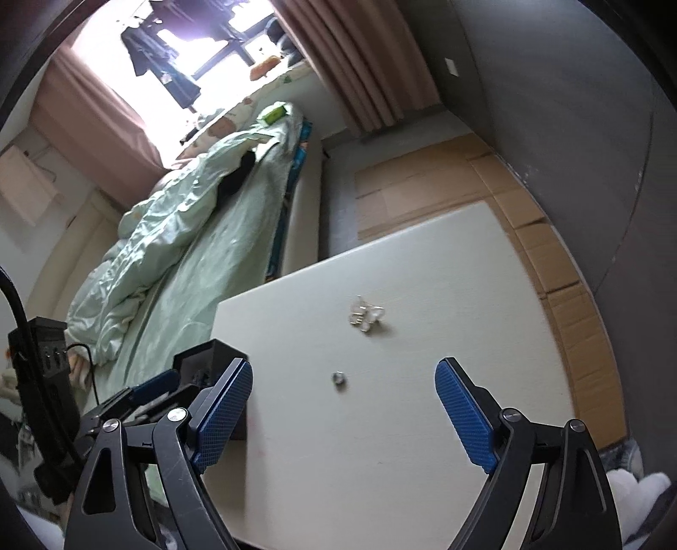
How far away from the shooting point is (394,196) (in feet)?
3.33

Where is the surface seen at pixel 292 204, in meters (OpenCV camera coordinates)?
(-0.169, -0.293, 0.837)

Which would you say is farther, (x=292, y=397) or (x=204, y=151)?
(x=204, y=151)

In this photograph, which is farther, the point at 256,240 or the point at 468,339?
the point at 256,240

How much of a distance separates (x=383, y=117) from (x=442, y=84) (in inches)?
16.17

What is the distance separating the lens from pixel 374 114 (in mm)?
1226

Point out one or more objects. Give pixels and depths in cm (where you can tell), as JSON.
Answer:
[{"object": "box", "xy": [212, 360], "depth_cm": 25.8}, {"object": "clip", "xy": [366, 317], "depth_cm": 25.9}, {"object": "ring", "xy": [339, 378]}]

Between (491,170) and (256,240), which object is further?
(491,170)

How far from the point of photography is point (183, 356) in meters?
0.31

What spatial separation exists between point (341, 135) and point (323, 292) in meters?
1.52

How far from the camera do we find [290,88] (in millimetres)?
1179

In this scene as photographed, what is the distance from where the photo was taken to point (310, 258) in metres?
0.82

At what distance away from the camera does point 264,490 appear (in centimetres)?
20.5

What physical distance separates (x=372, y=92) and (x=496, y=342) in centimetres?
144.6

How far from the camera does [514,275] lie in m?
0.20

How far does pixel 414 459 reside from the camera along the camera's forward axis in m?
0.17

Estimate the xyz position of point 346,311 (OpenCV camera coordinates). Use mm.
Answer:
(5, 22, 280)

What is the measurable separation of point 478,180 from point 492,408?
1012mm
